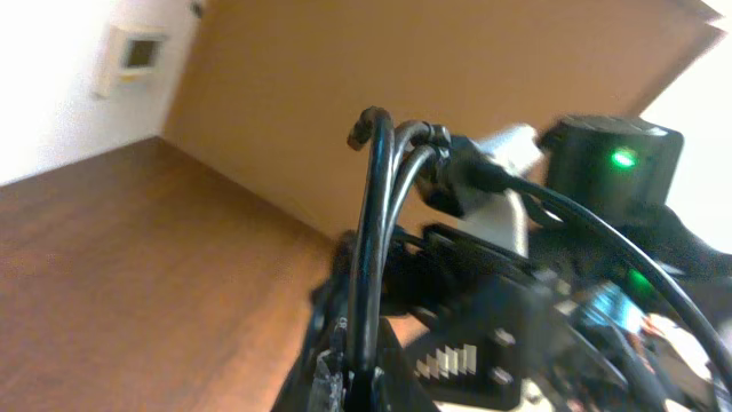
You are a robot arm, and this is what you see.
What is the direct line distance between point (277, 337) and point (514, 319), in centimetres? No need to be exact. 51 centimetres
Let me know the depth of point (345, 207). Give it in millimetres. 910 millimetres
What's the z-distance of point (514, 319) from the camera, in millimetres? 161 millimetres
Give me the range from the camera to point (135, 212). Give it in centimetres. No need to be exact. 65 centimetres
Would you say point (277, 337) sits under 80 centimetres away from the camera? yes
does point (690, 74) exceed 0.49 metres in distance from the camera yes
